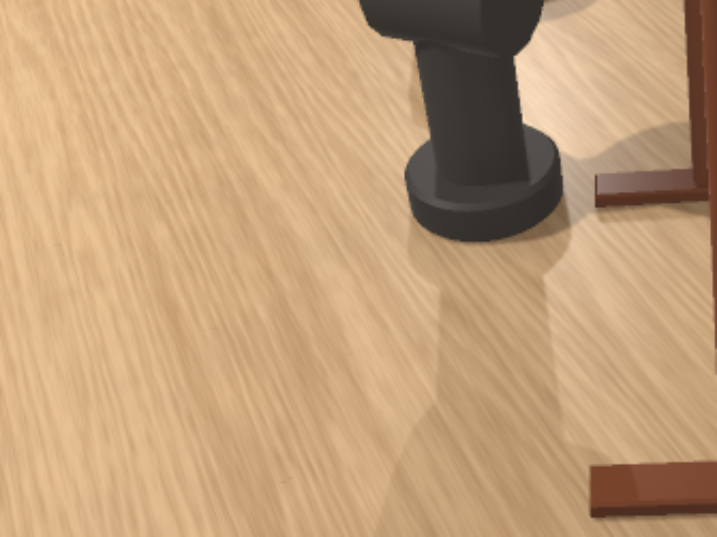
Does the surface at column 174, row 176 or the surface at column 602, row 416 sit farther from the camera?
The surface at column 174, row 176.
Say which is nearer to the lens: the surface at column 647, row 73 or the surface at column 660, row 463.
The surface at column 660, row 463.
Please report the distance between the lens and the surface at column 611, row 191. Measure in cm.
Roughly 91.8 cm.
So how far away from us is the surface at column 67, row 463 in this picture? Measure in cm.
Roughly 82.9 cm.
